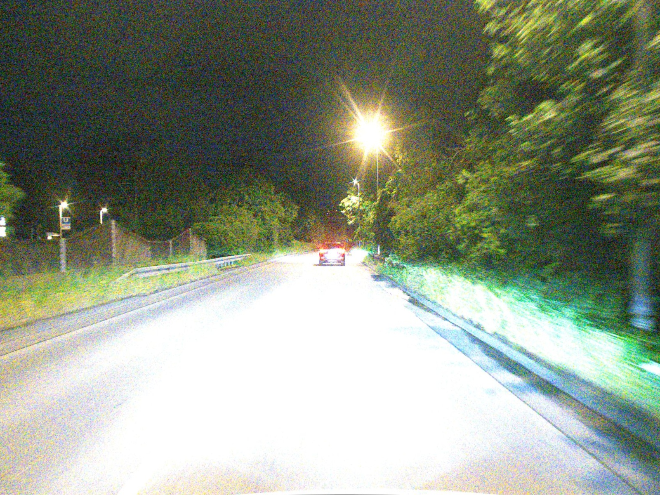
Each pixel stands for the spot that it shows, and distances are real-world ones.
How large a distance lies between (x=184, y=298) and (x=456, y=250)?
25.3ft

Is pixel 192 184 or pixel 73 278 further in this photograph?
pixel 192 184

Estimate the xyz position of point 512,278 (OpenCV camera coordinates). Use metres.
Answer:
(3.01, 0.48, 10.94)

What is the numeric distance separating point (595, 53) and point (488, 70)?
7.47ft

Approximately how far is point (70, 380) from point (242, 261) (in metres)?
34.3

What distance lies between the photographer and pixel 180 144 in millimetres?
50196

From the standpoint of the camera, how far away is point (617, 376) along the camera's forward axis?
20.0ft

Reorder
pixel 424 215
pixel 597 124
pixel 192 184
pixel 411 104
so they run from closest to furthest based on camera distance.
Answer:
1. pixel 597 124
2. pixel 424 215
3. pixel 411 104
4. pixel 192 184

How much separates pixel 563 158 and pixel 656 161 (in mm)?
2319

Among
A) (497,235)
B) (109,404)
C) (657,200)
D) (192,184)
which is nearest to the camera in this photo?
(657,200)

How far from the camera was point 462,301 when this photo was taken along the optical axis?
13.2 meters

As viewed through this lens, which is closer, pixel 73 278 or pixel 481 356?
pixel 481 356

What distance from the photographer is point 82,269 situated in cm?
1880

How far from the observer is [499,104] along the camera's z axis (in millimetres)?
16270

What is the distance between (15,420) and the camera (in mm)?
5967

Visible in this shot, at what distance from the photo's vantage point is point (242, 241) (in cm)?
4224

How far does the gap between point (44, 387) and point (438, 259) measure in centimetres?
1267

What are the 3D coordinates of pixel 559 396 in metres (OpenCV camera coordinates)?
(2.36, 1.45, 6.80)

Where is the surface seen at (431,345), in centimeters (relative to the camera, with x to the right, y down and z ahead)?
(158, 145, 1037)

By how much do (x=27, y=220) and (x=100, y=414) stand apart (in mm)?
66693

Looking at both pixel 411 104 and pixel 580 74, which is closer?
pixel 580 74

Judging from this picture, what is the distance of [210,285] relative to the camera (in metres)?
24.8

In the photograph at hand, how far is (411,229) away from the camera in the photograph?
61.2ft
